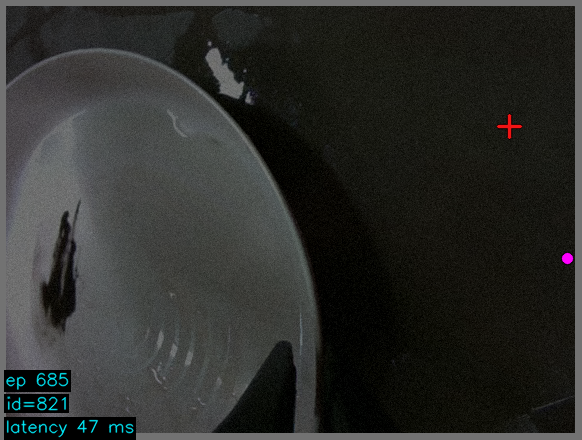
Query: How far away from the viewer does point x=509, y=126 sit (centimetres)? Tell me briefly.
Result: The depth is 9.4 centimetres.
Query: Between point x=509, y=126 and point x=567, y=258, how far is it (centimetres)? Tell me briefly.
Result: That's roughly 3.5 centimetres.
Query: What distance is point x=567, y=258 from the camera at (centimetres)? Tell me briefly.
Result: That's 8.9 centimetres.
